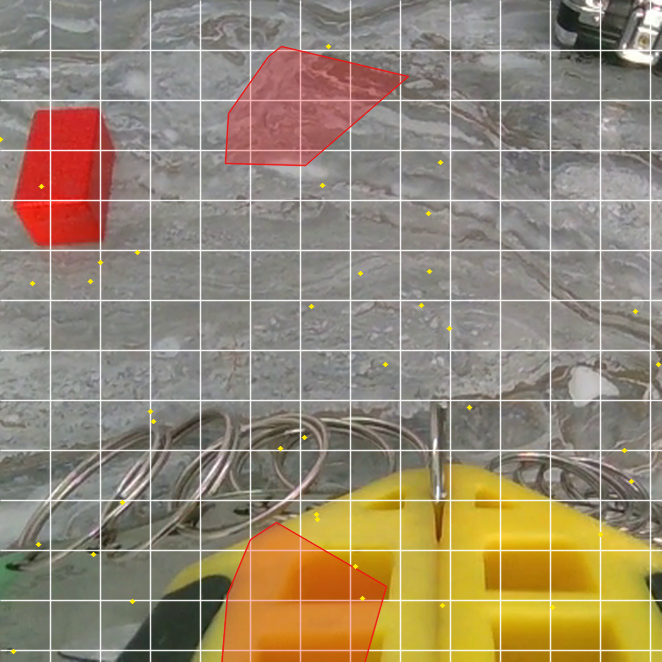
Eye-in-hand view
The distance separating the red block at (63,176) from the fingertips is 261 millimetres.
